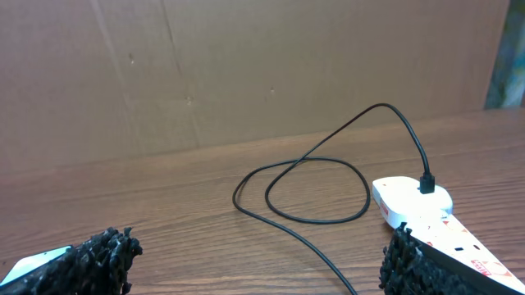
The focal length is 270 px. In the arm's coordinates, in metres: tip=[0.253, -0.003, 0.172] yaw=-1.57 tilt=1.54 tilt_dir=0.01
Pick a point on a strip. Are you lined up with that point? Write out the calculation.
Strip: pixel (411, 197)
Where the gripper would land if lowered straight down: below the picture
Gap right in the picture: about 0.150 m
Gap up in the picture: about 0.173 m
Picture right, in the arm's axes = (cos(yaw), sin(yaw)) = (cos(-1.57), sin(-1.57)) = (0.001, -1.000)
Picture up, in the arm's axes = (-sin(yaw), cos(yaw)) = (1.000, 0.001)
Move = gap right * picture right + gap up * picture up = 0.150 * (0.001, -1.000) + 0.173 * (1.000, 0.001) = (0.173, -0.150) m
Target = tip + move = (0.253, -0.003) + (0.173, -0.150) = (0.426, -0.153) m
Length of the move = sqrt(0.173^2 + (-0.150)^2) = 0.229 m
Lined up (within 0.02 m)? 0.229 >= 0.02, so no
